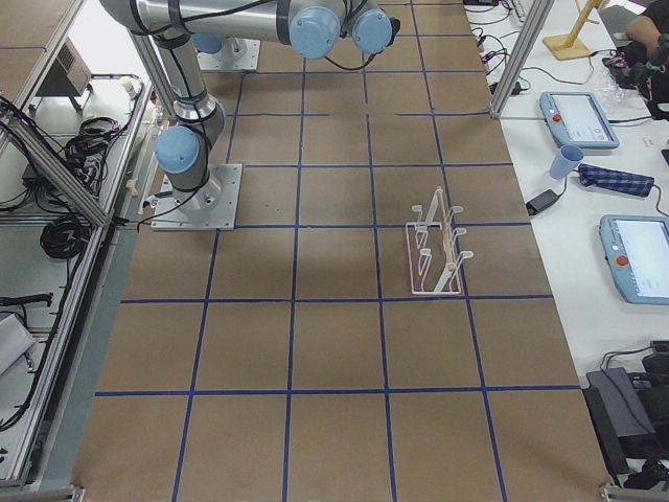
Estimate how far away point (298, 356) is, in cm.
98.9
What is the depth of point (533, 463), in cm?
86.8
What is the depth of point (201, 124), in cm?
107.3
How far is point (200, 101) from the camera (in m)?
1.033
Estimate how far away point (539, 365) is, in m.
0.972
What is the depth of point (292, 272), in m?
1.110
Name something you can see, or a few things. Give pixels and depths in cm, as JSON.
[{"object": "wooden stand", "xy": [568, 46], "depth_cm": 170.7}, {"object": "white wire cup rack", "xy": [434, 263], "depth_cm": 111.4}, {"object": "black power adapter", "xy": [536, 204], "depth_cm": 128.5}, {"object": "blue cup on desk", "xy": [570, 156], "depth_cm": 131.1}, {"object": "aluminium frame post", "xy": [532, 28], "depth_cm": 112.2}, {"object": "blue plaid folded umbrella", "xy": [590, 175], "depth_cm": 132.9}]
